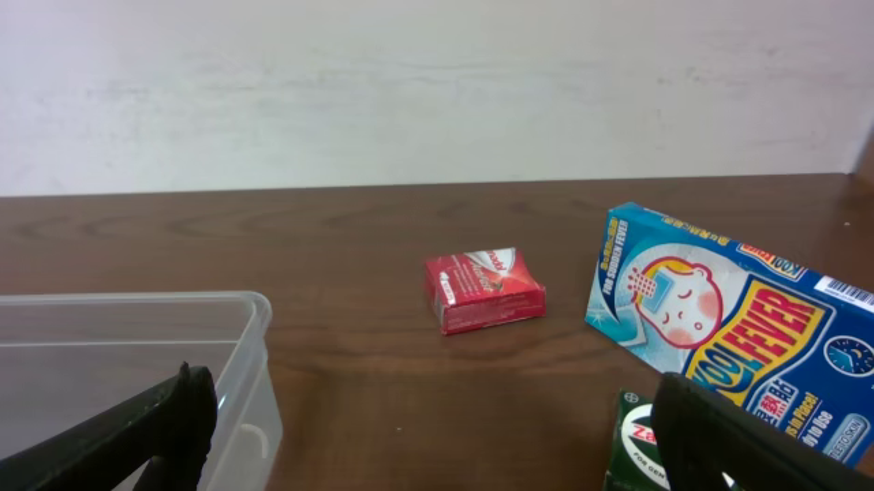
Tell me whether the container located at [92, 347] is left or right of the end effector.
Left.
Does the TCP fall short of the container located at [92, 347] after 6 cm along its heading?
Yes.
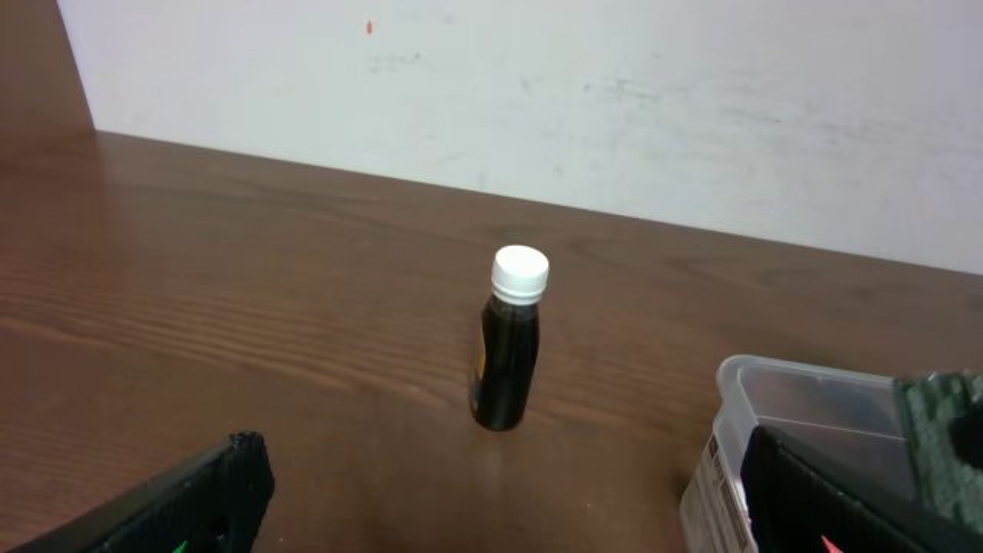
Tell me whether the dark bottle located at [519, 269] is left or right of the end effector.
Right.
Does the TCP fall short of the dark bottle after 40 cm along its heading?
No.
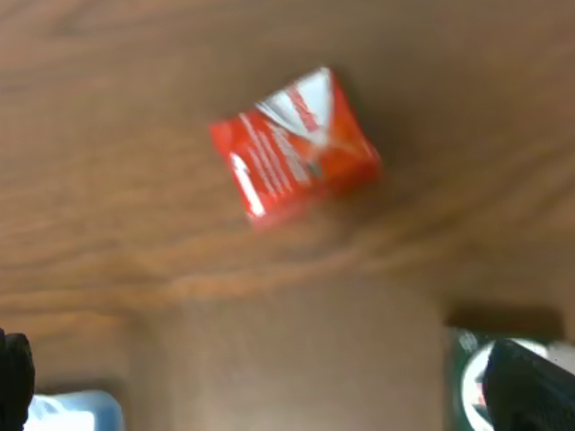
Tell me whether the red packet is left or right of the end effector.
Right.
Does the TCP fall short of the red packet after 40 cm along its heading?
No.
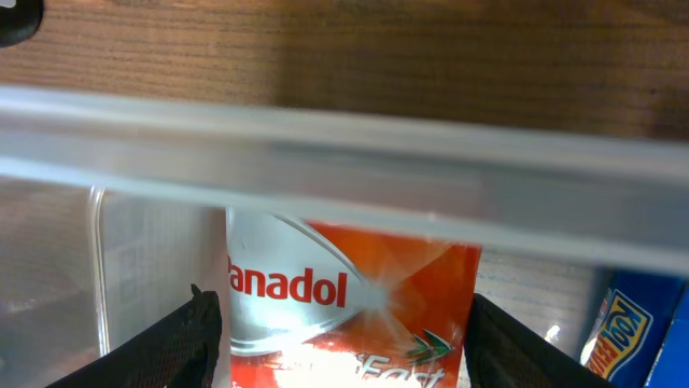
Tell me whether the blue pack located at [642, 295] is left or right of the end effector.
Right.
